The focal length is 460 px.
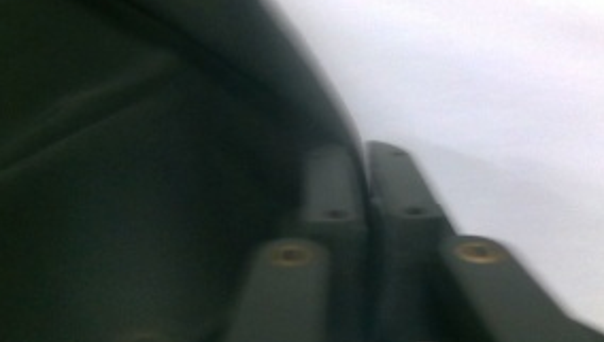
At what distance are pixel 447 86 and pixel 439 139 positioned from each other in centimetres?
1.7

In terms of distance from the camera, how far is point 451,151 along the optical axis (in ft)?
0.417

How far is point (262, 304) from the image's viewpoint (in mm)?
61

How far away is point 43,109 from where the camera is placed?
162 mm

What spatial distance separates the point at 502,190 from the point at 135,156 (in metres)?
0.109

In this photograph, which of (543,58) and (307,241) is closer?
(307,241)

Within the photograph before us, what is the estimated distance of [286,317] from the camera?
0.059 meters

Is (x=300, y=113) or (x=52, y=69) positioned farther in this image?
(x=52, y=69)

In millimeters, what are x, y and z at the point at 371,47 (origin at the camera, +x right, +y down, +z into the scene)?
(21, -38, 141)

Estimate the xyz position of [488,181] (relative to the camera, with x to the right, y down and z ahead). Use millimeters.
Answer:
(50, 3, 123)

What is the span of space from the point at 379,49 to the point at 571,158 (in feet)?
0.204

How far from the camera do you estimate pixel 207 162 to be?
5.60 inches

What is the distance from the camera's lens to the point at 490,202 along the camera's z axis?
12.0 centimetres

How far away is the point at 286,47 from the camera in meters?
0.137

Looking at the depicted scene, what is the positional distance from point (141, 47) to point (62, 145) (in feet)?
0.139

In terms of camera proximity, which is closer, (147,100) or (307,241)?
(307,241)

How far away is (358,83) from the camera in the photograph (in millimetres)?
131
